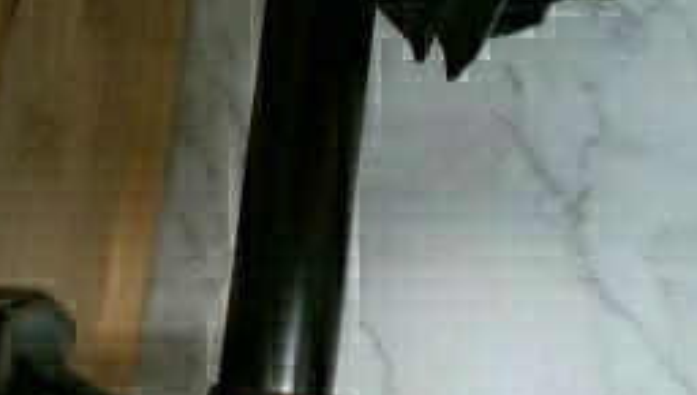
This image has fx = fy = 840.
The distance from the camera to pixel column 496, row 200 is 23.9 centimetres.
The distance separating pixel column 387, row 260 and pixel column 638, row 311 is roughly 6.8 centimetres.
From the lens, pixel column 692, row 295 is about 23.7 centimetres away.
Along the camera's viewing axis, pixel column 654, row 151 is 24.3 centimetres out.
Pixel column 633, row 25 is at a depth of 24.9 centimetres.
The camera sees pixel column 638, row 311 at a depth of 23.5 centimetres.
